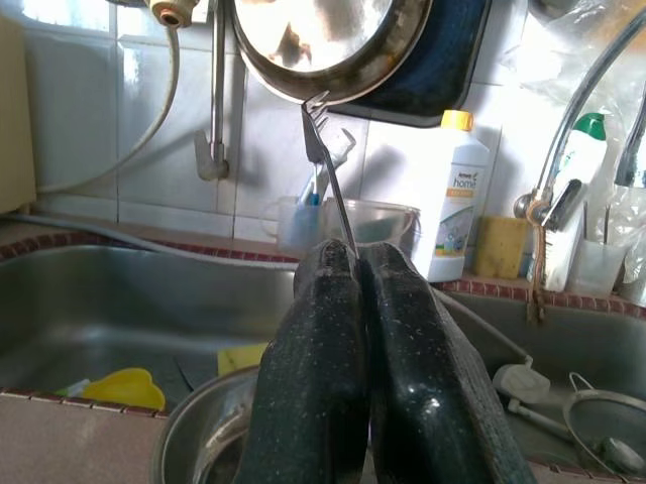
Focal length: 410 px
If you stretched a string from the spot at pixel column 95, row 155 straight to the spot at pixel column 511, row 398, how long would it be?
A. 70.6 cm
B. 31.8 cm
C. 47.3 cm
A
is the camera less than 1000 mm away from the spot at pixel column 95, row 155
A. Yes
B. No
A
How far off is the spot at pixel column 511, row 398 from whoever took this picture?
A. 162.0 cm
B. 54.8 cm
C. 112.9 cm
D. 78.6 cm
B
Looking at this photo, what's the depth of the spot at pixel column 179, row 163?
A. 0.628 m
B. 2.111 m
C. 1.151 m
A
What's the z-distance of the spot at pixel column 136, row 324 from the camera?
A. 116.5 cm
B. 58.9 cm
B
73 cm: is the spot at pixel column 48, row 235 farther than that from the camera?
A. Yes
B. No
B
